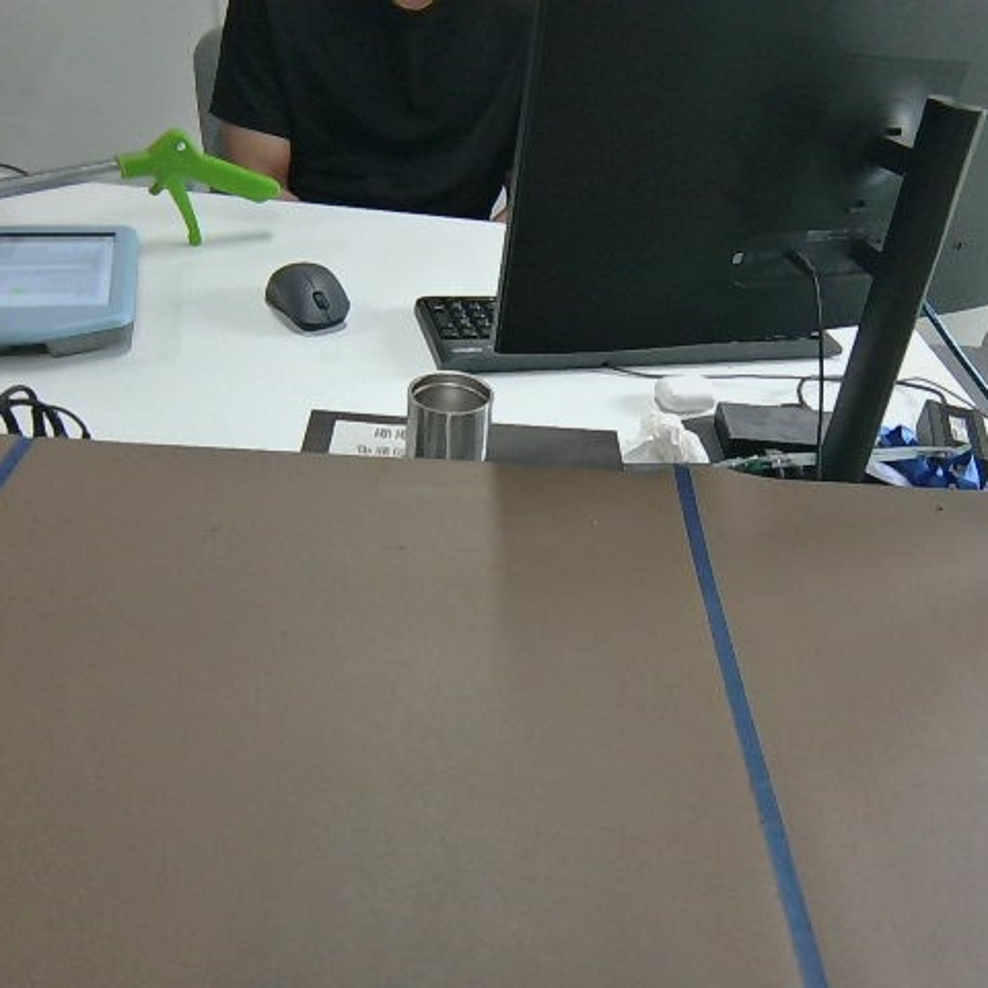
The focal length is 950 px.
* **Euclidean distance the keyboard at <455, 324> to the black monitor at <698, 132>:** 16 inches
